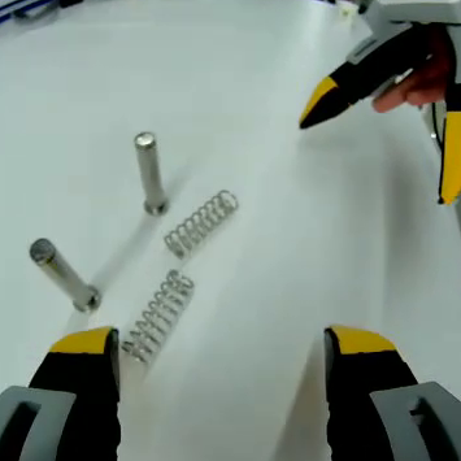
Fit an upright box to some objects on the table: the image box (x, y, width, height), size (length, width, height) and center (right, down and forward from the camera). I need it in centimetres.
1. metal pin: [30, 238, 70, 74]; [1.3, 1.1, 5.7]; [-7.5, 2.7, 11.3] cm
2. metal pin: [135, 132, 33, 84]; [1.2, 1.1, 5.7]; [-4.6, -2.9, 15.4] cm

